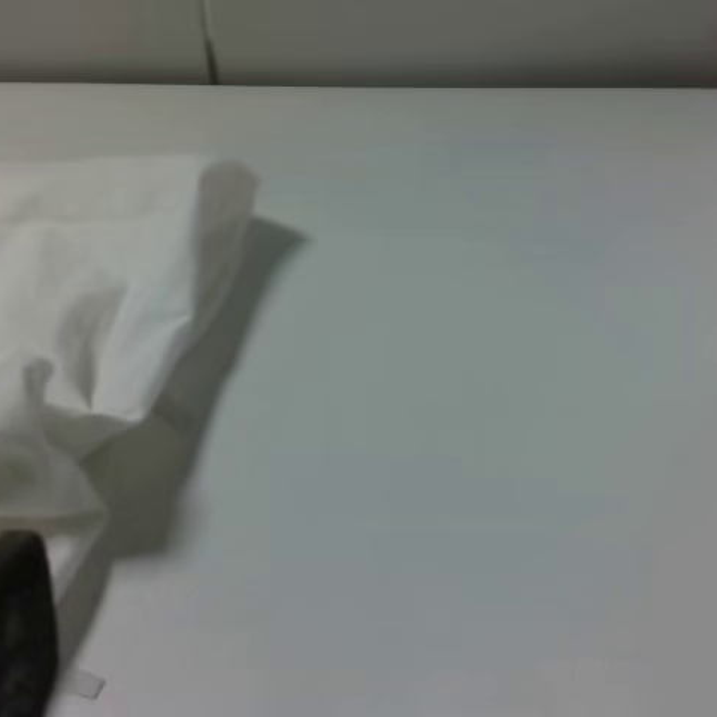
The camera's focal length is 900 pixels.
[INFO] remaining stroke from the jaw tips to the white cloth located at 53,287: 0.338 meters
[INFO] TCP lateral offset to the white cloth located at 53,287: 0.159 meters left
